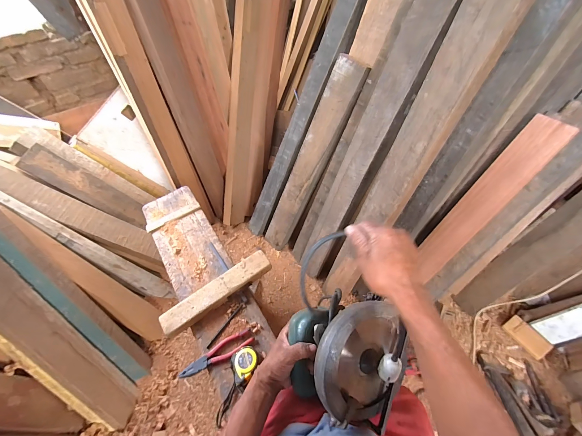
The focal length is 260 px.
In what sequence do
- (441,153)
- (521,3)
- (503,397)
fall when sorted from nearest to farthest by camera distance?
(521,3), (441,153), (503,397)

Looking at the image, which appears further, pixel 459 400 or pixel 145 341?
pixel 145 341

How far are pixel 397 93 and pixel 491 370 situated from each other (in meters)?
1.19

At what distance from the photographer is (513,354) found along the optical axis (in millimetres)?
1164

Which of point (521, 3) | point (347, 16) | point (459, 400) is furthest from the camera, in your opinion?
point (347, 16)

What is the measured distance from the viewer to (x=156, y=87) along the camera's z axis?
1.06 m

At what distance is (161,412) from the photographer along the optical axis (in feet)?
2.85

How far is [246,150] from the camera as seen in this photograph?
4.841 ft

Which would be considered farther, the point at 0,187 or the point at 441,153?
the point at 0,187

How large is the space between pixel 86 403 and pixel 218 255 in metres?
0.58

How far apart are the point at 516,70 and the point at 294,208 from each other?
2.978 ft

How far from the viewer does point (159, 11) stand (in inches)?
38.23

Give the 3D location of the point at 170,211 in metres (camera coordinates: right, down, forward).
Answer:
(-0.448, -0.025, 0.973)

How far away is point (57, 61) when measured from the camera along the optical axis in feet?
3.83

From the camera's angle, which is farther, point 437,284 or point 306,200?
point 306,200

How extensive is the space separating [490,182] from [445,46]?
0.47 meters

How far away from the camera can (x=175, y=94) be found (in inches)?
44.65

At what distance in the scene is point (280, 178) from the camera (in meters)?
1.30

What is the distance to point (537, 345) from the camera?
3.848 ft

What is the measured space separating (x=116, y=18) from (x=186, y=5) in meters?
0.29

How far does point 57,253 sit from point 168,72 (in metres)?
0.81

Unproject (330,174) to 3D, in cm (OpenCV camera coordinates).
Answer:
(16.9, -18.9, 112.1)

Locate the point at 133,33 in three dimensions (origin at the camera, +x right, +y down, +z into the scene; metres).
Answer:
(-0.557, -0.655, 0.924)
